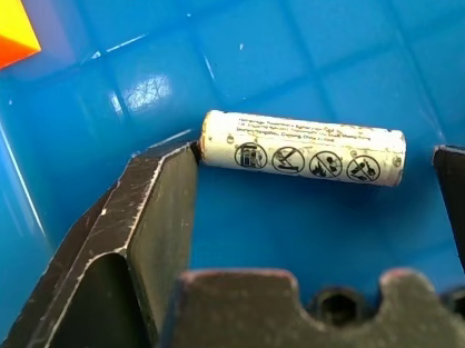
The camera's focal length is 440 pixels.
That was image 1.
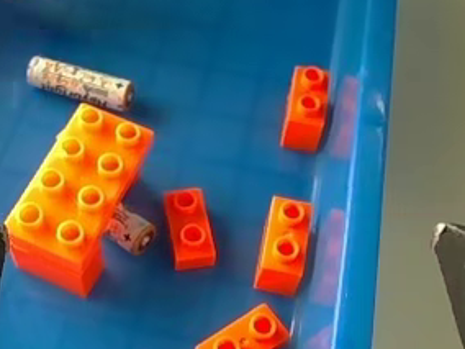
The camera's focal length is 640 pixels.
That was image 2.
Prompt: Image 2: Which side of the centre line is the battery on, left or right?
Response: left

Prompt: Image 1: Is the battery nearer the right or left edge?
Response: right

